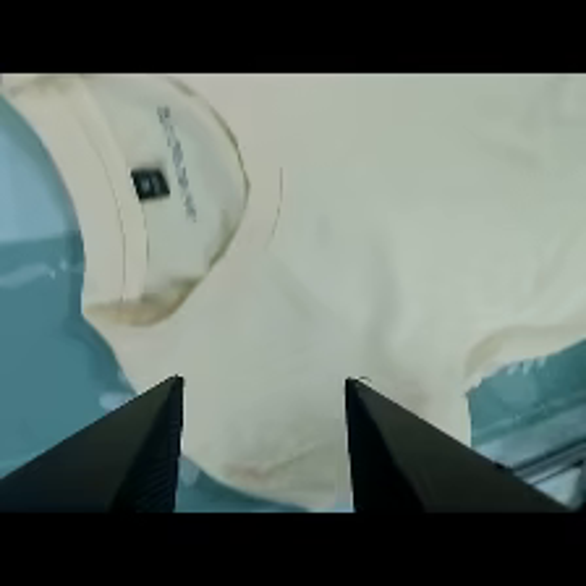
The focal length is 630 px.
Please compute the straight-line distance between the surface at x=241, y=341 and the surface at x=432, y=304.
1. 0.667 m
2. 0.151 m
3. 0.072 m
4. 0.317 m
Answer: 2
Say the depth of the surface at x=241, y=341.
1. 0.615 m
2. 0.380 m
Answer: 2
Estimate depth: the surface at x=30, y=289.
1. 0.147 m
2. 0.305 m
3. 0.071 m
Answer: 2
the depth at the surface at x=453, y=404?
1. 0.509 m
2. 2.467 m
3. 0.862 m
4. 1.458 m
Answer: 1
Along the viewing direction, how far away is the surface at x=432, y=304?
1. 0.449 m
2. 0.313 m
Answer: 1
